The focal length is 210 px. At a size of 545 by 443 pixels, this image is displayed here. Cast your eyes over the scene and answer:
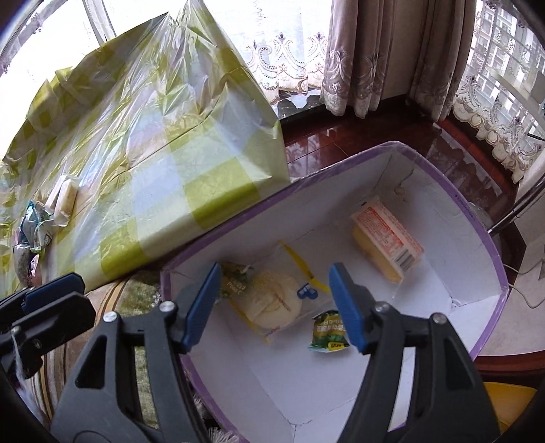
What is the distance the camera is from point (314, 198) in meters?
0.225

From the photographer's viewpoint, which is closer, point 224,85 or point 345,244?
point 224,85

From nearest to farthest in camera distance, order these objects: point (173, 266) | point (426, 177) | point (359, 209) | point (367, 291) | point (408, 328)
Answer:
1. point (408, 328)
2. point (367, 291)
3. point (173, 266)
4. point (426, 177)
5. point (359, 209)

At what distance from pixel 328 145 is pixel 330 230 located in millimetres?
876

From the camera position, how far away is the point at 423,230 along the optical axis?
23.8 cm

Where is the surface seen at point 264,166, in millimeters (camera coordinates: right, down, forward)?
(-9, -38, 174)

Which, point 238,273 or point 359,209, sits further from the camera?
point 359,209

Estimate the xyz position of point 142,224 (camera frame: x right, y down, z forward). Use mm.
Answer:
(-120, 11, 162)

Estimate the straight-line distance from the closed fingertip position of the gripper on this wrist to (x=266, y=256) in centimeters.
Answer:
13.5

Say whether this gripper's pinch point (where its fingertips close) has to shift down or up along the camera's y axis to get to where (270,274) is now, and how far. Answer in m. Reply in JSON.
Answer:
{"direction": "down", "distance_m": 0.034}

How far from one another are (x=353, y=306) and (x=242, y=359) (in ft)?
0.672

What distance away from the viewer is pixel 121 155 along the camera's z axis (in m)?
0.216

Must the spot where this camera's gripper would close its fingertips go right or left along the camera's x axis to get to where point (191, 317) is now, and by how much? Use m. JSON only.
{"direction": "left", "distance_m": 0.034}

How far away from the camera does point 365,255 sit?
0.261m

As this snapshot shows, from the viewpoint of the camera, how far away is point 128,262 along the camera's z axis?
0.151m

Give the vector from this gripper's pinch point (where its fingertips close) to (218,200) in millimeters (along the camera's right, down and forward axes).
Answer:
(-47, -46, 37)

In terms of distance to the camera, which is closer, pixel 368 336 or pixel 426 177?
pixel 368 336

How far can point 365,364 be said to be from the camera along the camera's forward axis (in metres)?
0.195

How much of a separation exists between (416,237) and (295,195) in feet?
0.656

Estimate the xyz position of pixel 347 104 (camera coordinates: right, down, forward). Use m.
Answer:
(0.373, -0.561, 0.940)

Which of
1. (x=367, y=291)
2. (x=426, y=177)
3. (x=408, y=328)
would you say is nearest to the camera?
(x=408, y=328)

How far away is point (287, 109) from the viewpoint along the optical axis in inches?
40.99

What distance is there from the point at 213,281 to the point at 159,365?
0.058m

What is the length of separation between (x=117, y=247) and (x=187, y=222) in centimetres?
8.1

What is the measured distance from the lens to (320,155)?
102.0 cm

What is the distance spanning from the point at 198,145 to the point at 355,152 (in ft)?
3.250

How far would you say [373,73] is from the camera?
0.739m
